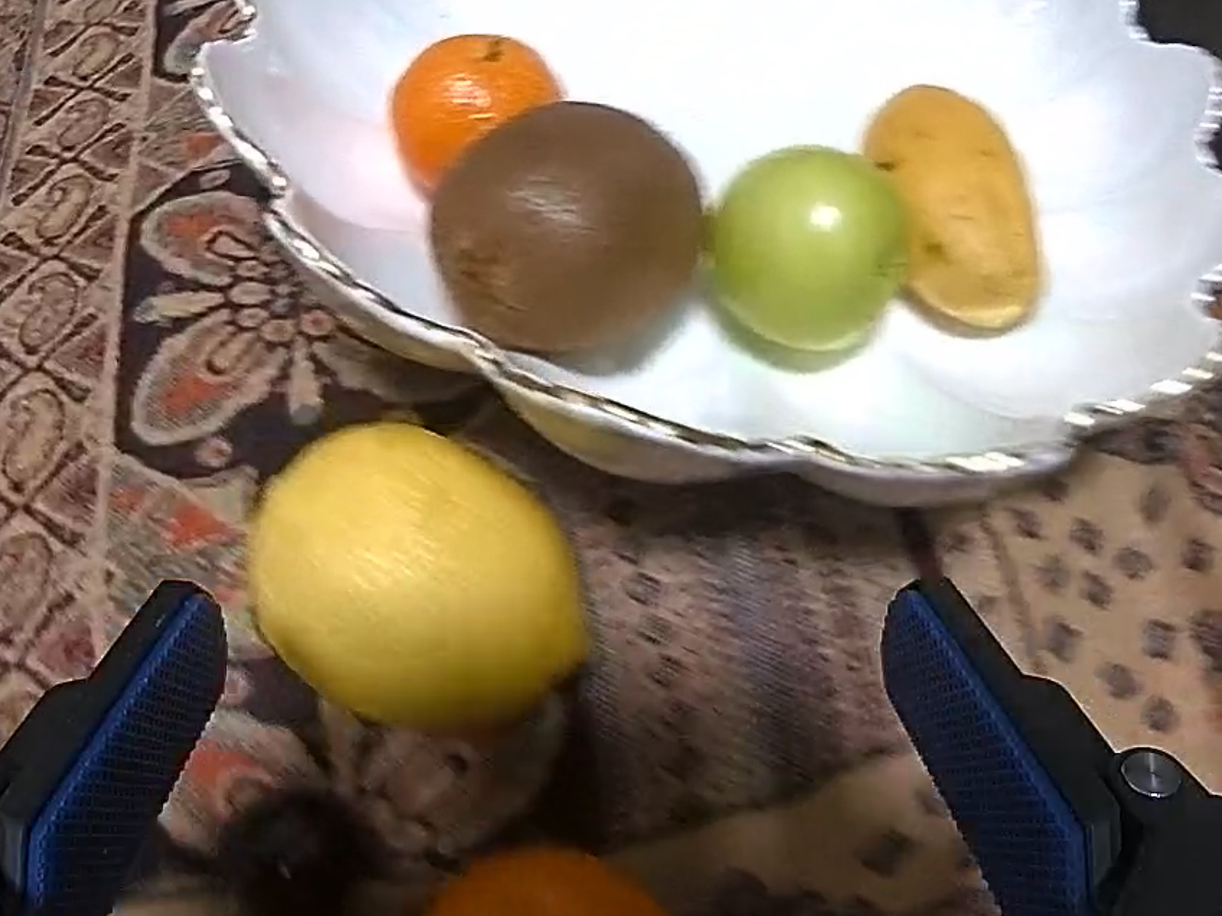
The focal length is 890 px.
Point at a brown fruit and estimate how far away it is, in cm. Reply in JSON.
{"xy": [566, 228], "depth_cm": 17.8}
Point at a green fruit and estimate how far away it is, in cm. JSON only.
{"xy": [808, 245], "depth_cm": 18.8}
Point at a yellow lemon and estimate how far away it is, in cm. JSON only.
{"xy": [419, 593], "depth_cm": 14.0}
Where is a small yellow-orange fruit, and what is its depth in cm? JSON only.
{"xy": [960, 207], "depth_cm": 20.7}
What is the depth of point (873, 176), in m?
0.191
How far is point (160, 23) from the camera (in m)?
0.305
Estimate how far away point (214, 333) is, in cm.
22.4
